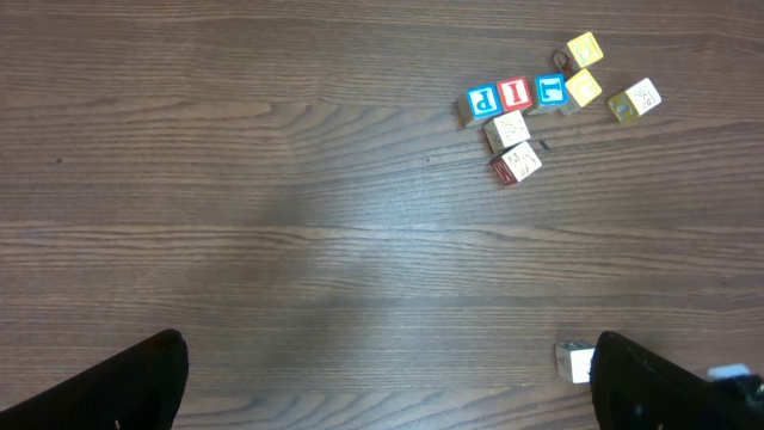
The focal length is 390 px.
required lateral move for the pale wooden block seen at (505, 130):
right
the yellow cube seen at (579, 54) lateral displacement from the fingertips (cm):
19.8 right
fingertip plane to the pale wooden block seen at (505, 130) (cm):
30.4
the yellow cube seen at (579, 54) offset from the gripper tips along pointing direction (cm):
35.1
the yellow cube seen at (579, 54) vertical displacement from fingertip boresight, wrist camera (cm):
4.8 up
